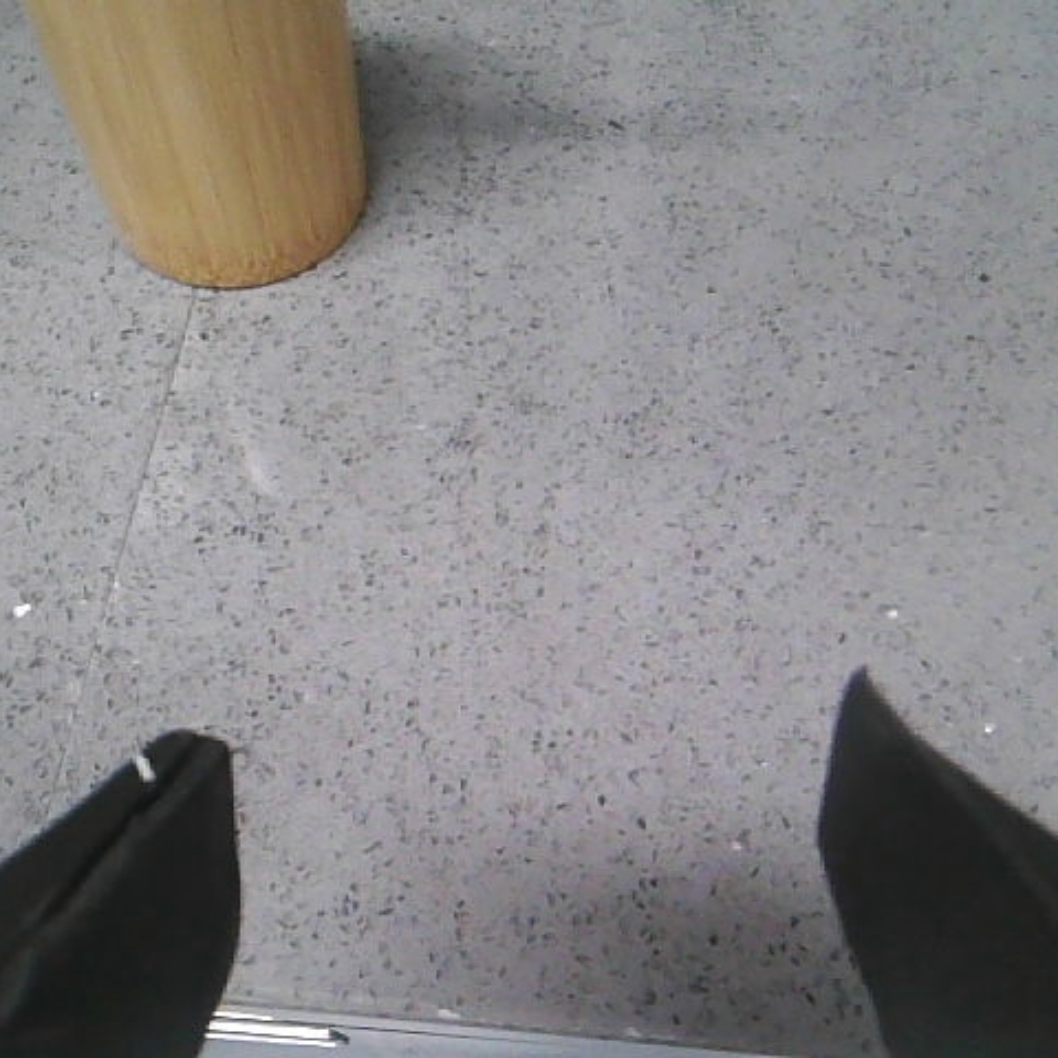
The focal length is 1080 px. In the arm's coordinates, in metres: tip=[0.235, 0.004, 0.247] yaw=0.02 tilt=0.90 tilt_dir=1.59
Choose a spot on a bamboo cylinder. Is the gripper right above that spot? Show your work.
Bamboo cylinder: at (212, 109)
Going straight down, the gripper lands at: (534, 982)
Error right in the image ≈ -0.075 m
Error up in the image ≈ 0.195 m
Image right, in the arm's axes = (cos(yaw), sin(yaw)) = (cos(0.02), sin(0.02)) = (1.000, 0.020)
Image up, in the arm's axes = (-sin(yaw), cos(yaw)) = (-0.020, 1.000)
Move = error right × image right + error up × image up = -0.075 × (1.000, 0.020) + 0.195 × (-0.020, 1.000) = (-0.079, 0.194) m
Goal = tip + move = (0.235, 0.004) + (-0.079, 0.194) = (0.156, 0.198) m
Distance to move = √((-0.079)² + 0.194²) = 0.209 m
Lined up (within 0.02 m)? 0.209 ≥ 0.02, so no
